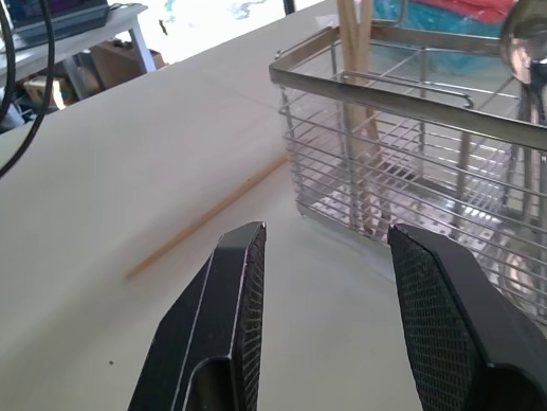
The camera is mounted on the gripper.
Let me know the depth of point (398,33). In cm, please. 26.5 cm
How far from the camera would you say point (393,43) is? In cm, please. 27.2 cm
depth of point (285,217)
In cm, please. 36.7 cm
Is it the case that point (479,299) is closer to the camera than point (296,144)? yes
Range to point (538,84)? In cm, please. 21.2 cm
So is point (492,265) further from the camera than 39 cm, would you say? no
